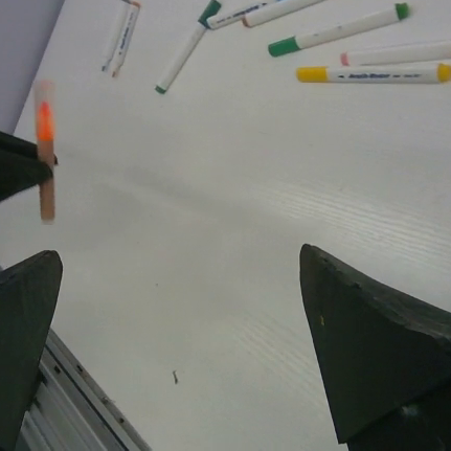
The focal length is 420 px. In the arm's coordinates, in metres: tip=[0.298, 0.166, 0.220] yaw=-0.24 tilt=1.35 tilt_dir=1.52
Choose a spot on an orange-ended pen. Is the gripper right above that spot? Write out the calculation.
Orange-ended pen: pixel (46, 147)
Where the gripper would land: (371, 312)
Error right in the picture ~ -0.135 m
Error up in the picture ~ 0.105 m
Picture right, in the arm's axes = (cos(yaw), sin(yaw)) = (cos(-0.24), sin(-0.24)) = (0.971, -0.238)
Picture up, in the arm's axes = (-sin(yaw), cos(yaw)) = (0.238, 0.971)
Move = error right * picture right + error up * picture up = -0.135 * (0.971, -0.238) + 0.105 * (0.238, 0.971) = (-0.106, 0.134) m
Goal = tip + move = (0.298, 0.166) + (-0.106, 0.134) = (0.192, 0.300) m
Distance to move = sqrt((-0.106)**2 + 0.134**2) = 0.171 m
Lined up (within 0.02 m)? 0.171 >= 0.02, so no
